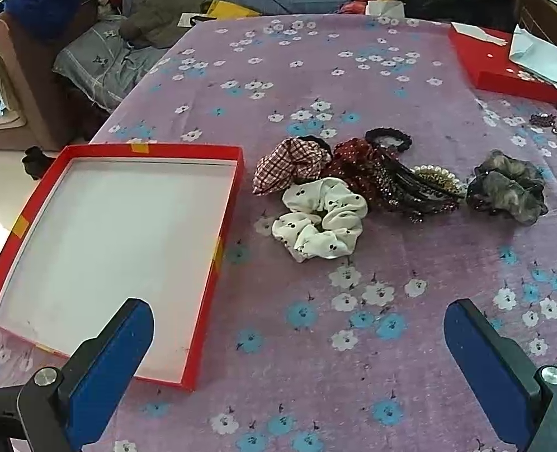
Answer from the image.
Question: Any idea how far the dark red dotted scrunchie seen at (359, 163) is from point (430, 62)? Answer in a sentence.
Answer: The distance of the dark red dotted scrunchie seen at (359, 163) from point (430, 62) is about 34.4cm.

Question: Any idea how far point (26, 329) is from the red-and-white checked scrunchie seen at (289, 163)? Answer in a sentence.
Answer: The distance of point (26, 329) from the red-and-white checked scrunchie seen at (289, 163) is about 32.9cm.

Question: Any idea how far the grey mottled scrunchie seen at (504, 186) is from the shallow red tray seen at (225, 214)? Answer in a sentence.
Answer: The distance of the grey mottled scrunchie seen at (504, 186) from the shallow red tray seen at (225, 214) is about 27.7cm.

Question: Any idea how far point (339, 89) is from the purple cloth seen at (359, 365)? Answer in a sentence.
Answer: The distance of point (339, 89) from the purple cloth seen at (359, 365) is about 40.1cm.

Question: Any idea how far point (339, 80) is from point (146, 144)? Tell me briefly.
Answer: The distance of point (339, 80) from point (146, 144) is about 31.4cm.

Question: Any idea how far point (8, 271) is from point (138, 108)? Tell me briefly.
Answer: The distance of point (8, 271) from point (138, 108) is about 32.8cm.

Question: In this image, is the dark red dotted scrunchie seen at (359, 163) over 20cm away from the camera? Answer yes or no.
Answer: yes

